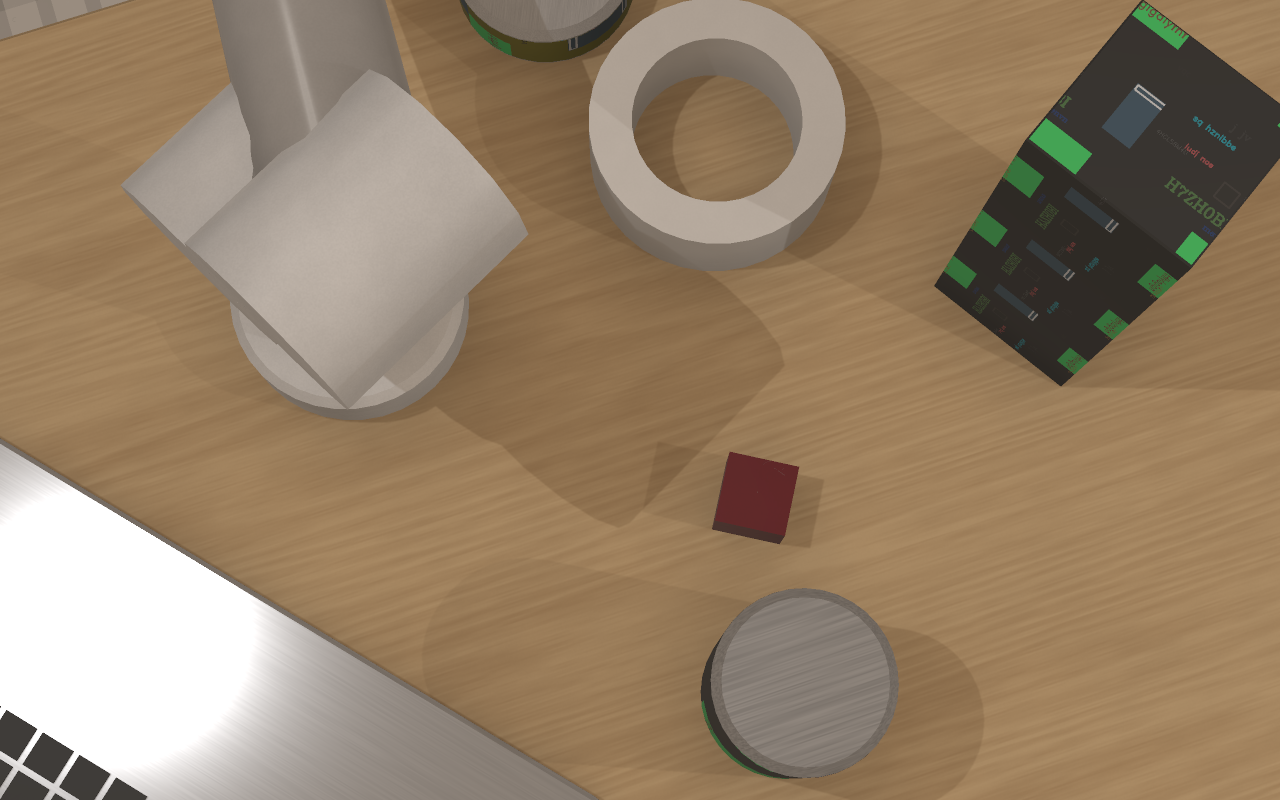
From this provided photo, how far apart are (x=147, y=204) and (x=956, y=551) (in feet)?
1.32

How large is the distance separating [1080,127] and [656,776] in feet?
1.14

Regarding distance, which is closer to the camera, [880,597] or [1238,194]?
[1238,194]

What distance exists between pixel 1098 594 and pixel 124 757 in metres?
0.44

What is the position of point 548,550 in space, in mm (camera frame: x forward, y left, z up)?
(909, 41, -68)

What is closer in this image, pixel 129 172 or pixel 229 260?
pixel 229 260

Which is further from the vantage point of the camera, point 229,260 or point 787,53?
point 787,53

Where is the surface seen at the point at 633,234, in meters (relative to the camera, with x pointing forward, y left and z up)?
(0.923, 0.003, 0.076)

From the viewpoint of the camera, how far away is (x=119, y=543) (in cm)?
89.6

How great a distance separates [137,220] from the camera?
3.071 ft

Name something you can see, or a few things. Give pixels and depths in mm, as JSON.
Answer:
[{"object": "block", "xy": [755, 498], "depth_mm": 883}]

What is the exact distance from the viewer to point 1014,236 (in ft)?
2.65

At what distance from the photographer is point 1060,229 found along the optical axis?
76.8 cm

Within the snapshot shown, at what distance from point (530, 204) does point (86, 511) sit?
0.24 meters

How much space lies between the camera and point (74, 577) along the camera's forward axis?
0.89m

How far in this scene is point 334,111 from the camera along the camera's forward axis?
0.68 m

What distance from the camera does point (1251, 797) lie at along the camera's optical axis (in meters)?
0.89

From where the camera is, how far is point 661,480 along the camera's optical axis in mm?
916
